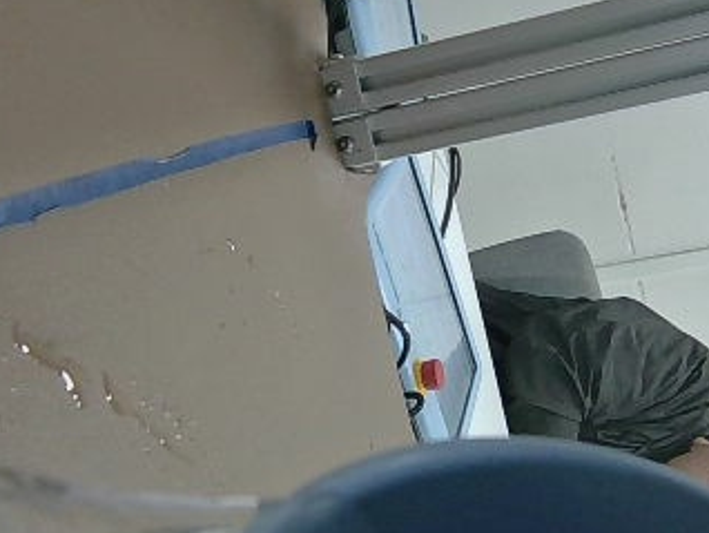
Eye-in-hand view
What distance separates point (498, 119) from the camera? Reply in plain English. From the viewpoint of this photo, point (498, 119) is 58.2 cm away.
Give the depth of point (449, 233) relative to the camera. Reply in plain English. The z-distance from the camera to point (449, 233) is 119.8 cm.
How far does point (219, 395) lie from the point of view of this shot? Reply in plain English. Point (219, 395) has a depth from the camera of 44.1 cm.
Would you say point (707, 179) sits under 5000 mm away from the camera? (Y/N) Y
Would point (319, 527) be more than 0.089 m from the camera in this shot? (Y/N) Y
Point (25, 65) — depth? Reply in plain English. From where the picture was taken, point (25, 65) is about 35.3 cm away.
